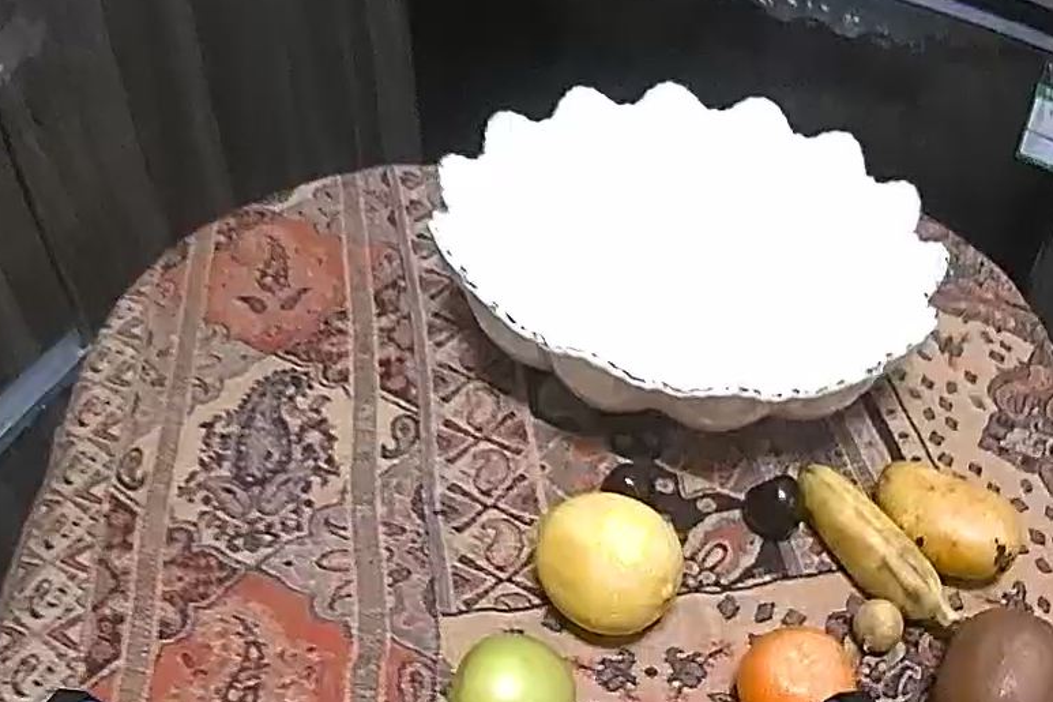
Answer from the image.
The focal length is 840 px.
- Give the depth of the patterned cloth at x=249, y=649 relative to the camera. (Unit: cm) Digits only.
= 34.7
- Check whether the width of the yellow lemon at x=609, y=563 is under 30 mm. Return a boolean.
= false
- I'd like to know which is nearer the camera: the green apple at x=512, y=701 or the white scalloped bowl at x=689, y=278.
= green apple
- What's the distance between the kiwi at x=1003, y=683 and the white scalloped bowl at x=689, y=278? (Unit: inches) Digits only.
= 12.1
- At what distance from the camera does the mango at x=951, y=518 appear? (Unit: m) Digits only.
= 0.329
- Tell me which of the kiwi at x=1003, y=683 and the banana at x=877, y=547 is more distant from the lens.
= banana
